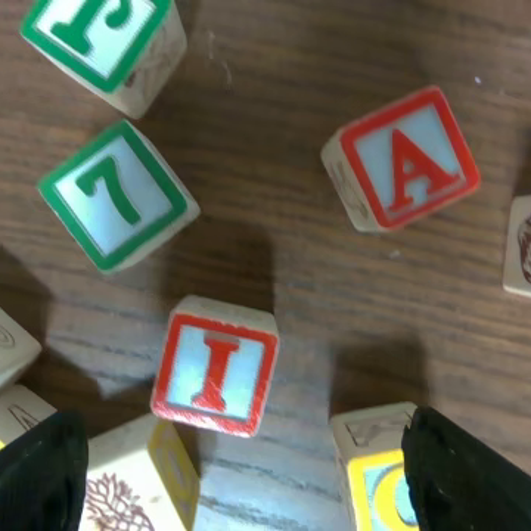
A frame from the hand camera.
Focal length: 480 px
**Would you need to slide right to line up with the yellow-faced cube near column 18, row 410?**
no

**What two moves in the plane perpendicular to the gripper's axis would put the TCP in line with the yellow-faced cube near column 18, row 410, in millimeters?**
67 to the left and 31 down

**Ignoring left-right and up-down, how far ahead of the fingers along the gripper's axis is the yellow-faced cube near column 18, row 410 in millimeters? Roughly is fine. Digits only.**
40

